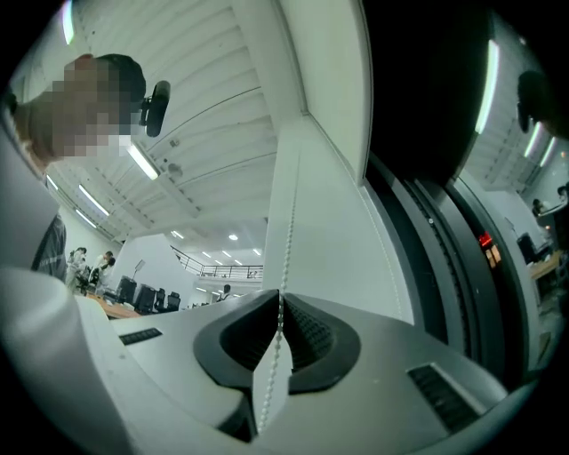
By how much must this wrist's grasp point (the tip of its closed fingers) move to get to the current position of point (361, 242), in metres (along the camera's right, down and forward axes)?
(0.151, -0.024, 0.113)

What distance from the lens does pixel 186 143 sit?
46.62 inches

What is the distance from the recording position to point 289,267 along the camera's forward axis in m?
0.233

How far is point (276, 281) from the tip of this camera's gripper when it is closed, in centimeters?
12.7

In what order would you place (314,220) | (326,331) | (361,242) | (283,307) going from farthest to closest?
(314,220) > (361,242) > (283,307) > (326,331)

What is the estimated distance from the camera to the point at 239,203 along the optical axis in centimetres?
197.0

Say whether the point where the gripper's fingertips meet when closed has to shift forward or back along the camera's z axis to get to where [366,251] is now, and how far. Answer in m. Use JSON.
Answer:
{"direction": "forward", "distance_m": 0.101}

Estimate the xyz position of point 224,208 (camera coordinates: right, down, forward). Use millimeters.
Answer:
(-893, -280, 2018)

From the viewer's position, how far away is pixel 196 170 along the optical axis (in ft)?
4.874

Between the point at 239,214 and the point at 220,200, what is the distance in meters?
0.384

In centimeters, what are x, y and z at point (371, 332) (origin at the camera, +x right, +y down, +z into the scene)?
(4.3, 5.1, 4.7)

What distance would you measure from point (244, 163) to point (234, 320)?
1609 mm

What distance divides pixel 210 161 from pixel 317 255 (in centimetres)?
168.0

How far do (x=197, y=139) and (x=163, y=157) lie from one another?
645 mm

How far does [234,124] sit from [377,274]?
58.93 inches

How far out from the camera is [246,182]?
1638 millimetres

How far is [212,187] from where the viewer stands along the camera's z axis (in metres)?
1.712

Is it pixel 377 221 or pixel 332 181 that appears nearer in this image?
pixel 377 221

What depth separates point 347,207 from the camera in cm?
26.6

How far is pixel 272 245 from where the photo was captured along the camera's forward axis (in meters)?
0.271

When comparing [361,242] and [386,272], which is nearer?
[386,272]

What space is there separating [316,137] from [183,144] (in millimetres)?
1541

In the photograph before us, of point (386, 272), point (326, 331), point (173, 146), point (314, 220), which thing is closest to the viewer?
point (326, 331)

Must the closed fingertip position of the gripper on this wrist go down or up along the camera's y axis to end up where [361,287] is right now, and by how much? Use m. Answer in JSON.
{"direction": "down", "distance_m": 0.043}

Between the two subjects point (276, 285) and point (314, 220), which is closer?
point (276, 285)

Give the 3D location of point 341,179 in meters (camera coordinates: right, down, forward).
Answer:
(0.155, -0.121, 0.317)

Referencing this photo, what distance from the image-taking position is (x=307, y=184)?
0.345 metres
